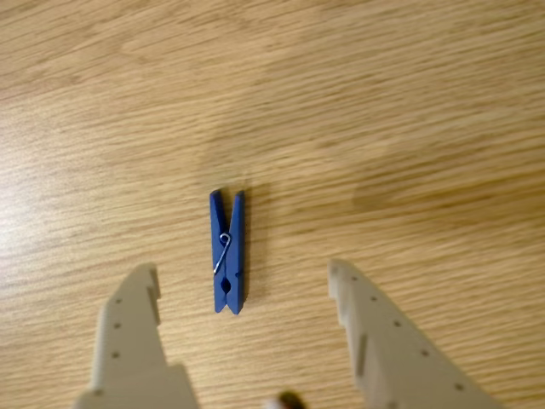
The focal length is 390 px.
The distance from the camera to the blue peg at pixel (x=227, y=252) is 0.150 meters.
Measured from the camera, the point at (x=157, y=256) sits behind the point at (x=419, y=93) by 0.029 meters.
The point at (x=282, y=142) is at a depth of 0.146 meters.
